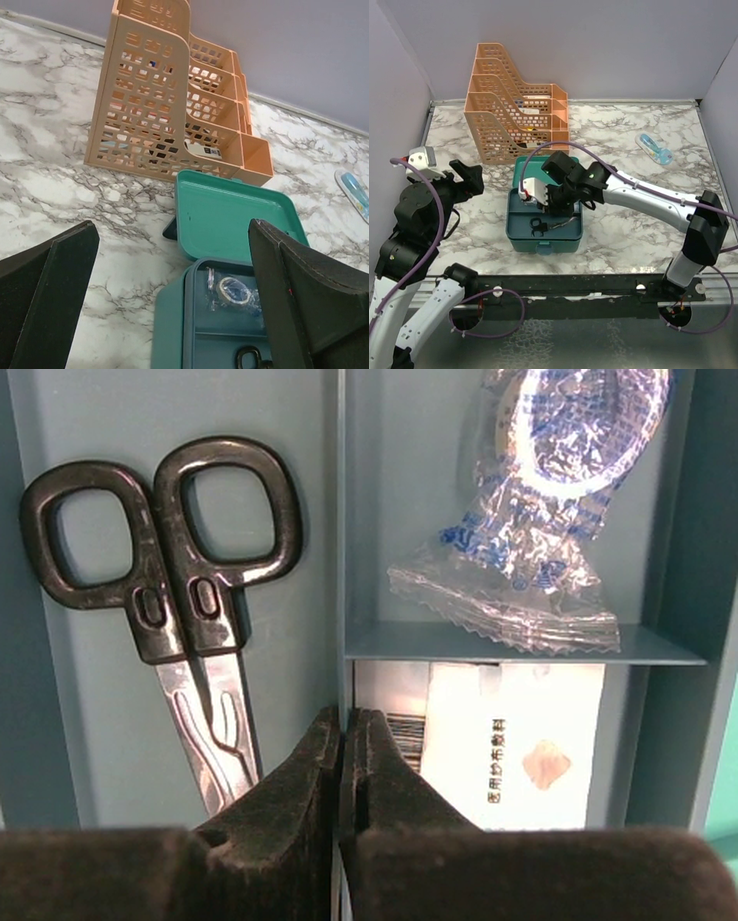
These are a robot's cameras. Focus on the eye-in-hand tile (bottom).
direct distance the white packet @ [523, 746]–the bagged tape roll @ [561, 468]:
3 in.
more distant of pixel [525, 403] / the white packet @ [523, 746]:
The white packet @ [523, 746].
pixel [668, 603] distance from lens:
6 in.
